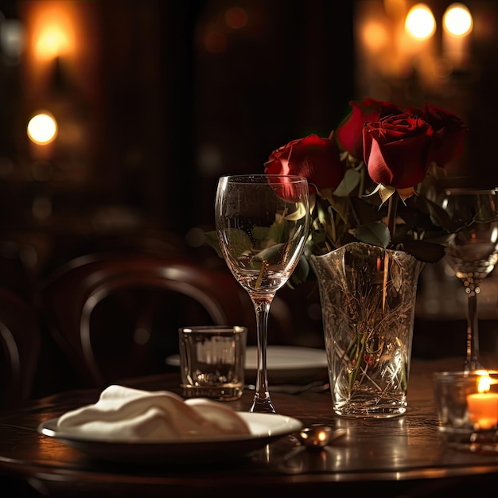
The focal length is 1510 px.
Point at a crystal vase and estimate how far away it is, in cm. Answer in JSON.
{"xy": [368, 326], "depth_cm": 155.2}
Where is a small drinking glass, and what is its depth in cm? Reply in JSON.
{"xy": [212, 361], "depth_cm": 166.6}
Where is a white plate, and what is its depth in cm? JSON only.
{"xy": [181, 449], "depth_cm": 125.3}
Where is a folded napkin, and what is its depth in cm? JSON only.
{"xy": [151, 417], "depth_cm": 128.6}
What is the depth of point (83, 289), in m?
2.144
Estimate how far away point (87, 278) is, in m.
2.173
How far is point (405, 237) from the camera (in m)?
1.556
